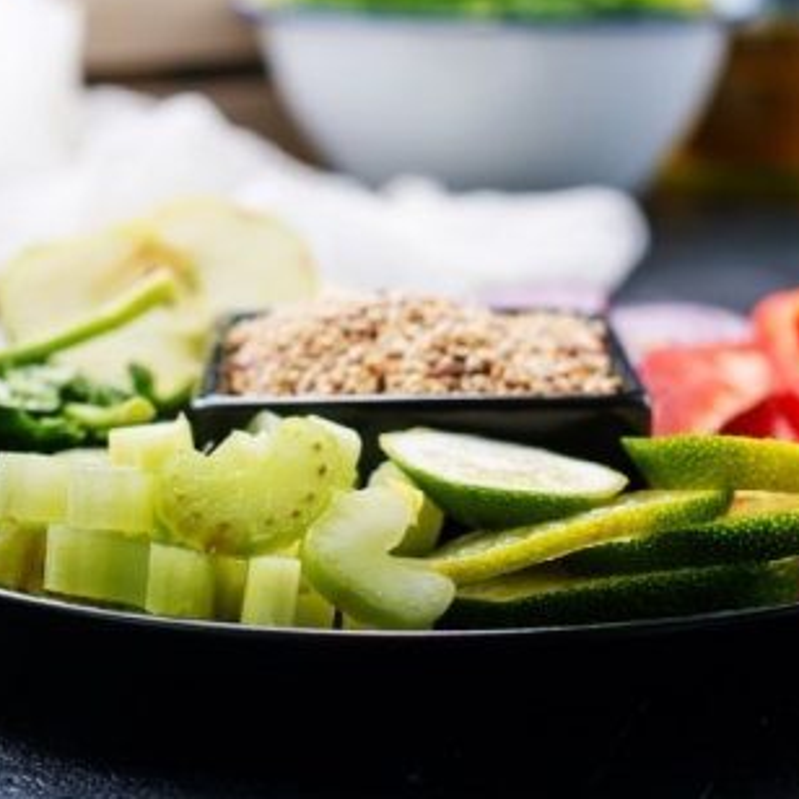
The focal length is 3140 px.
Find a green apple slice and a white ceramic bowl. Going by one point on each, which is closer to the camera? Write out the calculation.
Green apple slice: at (128, 255), depth ≈ 72.7 cm
White ceramic bowl: at (491, 94), depth ≈ 98.3 cm
Compare the depths: 72.7 < 98.3
Closer to the camera: green apple slice
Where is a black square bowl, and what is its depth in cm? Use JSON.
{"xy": [447, 413], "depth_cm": 62.2}
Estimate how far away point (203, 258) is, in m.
0.727
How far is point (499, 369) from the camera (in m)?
0.639
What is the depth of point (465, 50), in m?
0.976
